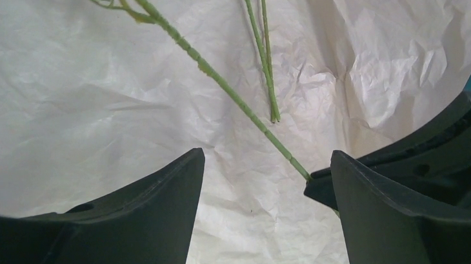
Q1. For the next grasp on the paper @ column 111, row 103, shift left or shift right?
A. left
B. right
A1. A

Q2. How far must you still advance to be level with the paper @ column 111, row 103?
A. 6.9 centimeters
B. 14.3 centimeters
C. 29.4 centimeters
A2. A

